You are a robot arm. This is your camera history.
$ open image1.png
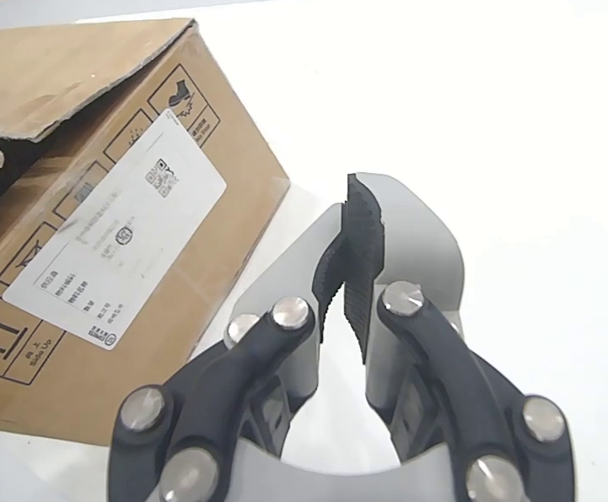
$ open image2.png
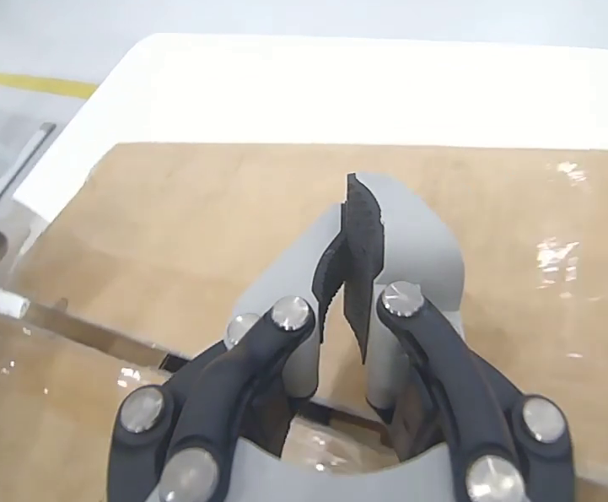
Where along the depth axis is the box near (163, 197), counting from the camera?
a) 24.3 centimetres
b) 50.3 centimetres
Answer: a)
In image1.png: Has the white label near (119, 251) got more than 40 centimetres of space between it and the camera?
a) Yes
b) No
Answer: b)
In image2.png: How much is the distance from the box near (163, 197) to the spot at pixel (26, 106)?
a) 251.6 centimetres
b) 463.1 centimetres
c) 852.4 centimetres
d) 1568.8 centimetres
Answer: a)
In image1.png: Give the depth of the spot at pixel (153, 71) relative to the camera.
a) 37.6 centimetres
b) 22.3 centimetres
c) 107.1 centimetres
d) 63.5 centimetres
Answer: b)
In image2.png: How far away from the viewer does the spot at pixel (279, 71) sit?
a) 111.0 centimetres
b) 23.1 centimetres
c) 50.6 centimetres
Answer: c)
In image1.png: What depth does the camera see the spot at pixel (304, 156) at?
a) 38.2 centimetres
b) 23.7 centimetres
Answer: a)
